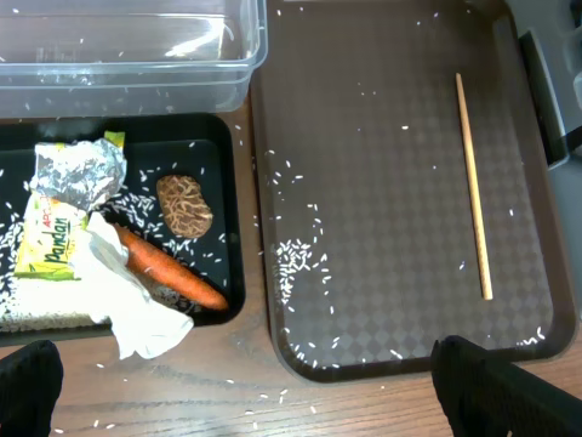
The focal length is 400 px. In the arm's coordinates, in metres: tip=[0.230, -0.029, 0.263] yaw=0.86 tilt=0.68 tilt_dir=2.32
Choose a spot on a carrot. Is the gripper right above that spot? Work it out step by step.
Carrot: pixel (152, 262)
Spot straight below the gripper: (217, 320)
Offset right in the picture ≈ -0.057 m
Offset up in the picture ≈ 0.047 m
Picture right, in the arm's axes = (cos(yaw), sin(yaw)) = (cos(0.86), sin(0.86)) = (0.652, 0.758)
Picture up, in the arm's axes = (-sin(yaw), cos(yaw)) = (-0.758, 0.652)
Move = offset right · picture right + offset up · picture up = -0.057 · (0.652, 0.758) + 0.047 · (-0.758, 0.652) = (-0.073, -0.013) m
Target = tip + move = (0.230, -0.029) + (-0.073, -0.013) = (0.157, -0.042) m
Distance to move = √((-0.073)² + (-0.013)²) = 0.074 m
Lined up (within 0.02 m)? 0.074 ≥ 0.02, so no
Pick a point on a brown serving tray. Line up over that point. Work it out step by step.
Brown serving tray: pixel (357, 120)
Spot straight below the gripper: (217, 320)
Offset right in the picture ≈ 0.138 m
Offset up in the picture ≈ 0.200 m
Picture right, in the arm's axes = (cos(yaw), sin(yaw)) = (cos(0.86), sin(0.86)) = (0.652, 0.758)
Picture up, in the arm's axes = (-sin(yaw), cos(yaw)) = (-0.758, 0.652)
Move = offset right · picture right + offset up · picture up = 0.138 · (0.652, 0.758) + 0.200 · (-0.758, 0.652) = (-0.062, 0.235) m
Target = tip + move = (0.230, -0.029) + (-0.062, 0.235) = (0.168, 0.206) m
Distance to move = √((-0.062)² + 0.235²) = 0.243 m
Lined up already (within 0.02 m)? 0.243 ≥ 0.02, so no
